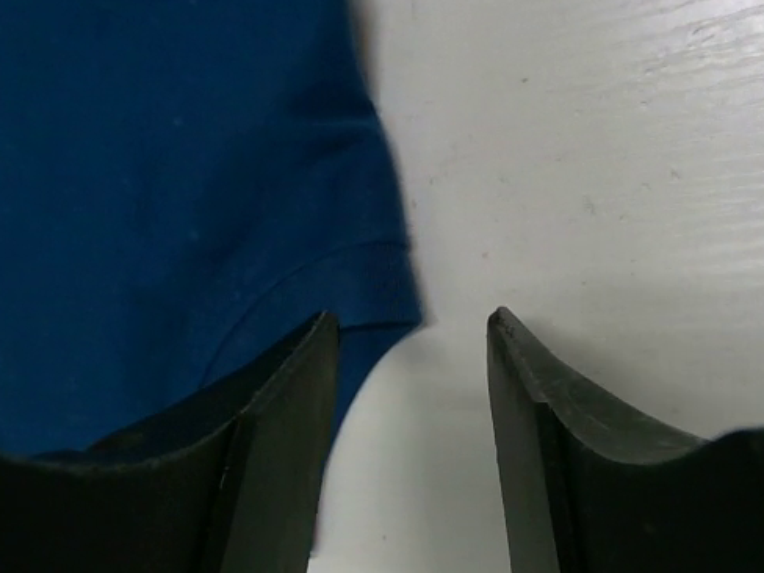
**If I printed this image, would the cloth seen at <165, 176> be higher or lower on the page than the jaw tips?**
higher

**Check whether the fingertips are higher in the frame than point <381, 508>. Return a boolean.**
true

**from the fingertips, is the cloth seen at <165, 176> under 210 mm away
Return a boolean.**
true

